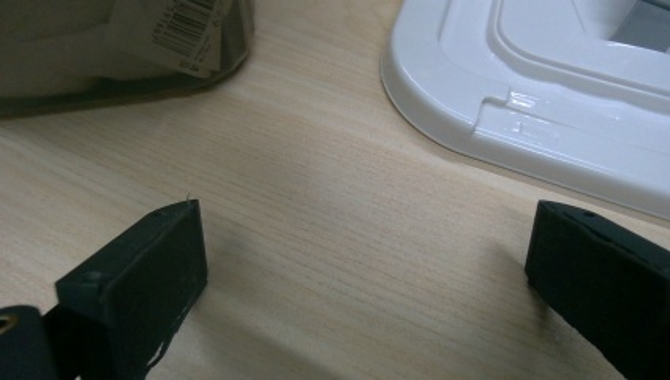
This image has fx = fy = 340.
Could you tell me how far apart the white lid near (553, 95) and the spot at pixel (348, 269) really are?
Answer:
The segment joining the white lid near (553, 95) and the spot at pixel (348, 269) has a length of 9.1 cm.
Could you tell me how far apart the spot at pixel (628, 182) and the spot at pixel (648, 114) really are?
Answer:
The segment joining the spot at pixel (628, 182) and the spot at pixel (648, 114) has a length of 3.1 cm.
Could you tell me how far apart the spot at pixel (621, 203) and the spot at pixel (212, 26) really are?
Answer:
The segment joining the spot at pixel (621, 203) and the spot at pixel (212, 26) has a length of 14.1 cm.
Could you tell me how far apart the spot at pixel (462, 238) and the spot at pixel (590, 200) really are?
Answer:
The segment joining the spot at pixel (462, 238) and the spot at pixel (590, 200) has a length of 4.5 cm.
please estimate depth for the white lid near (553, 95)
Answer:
The white lid near (553, 95) is at a depth of 11.6 cm.
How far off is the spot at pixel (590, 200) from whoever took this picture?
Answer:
The picture puts the spot at pixel (590, 200) at a depth of 10.8 cm.
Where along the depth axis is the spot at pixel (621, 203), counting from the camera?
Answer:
Looking through the camera, the spot at pixel (621, 203) is about 10.6 cm away.
